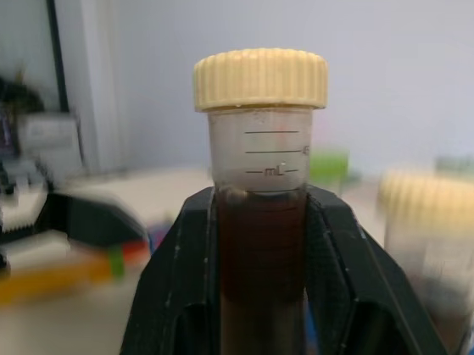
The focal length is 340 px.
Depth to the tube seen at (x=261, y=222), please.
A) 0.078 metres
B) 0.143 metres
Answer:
A
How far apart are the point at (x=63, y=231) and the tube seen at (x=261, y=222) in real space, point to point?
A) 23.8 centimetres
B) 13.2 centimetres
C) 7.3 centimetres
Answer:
B
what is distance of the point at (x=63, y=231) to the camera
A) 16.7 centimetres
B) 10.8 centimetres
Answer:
A
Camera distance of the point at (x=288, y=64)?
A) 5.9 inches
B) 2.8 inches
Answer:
B
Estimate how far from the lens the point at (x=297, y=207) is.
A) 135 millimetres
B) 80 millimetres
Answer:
B
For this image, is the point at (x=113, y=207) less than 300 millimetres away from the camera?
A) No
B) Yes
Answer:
B
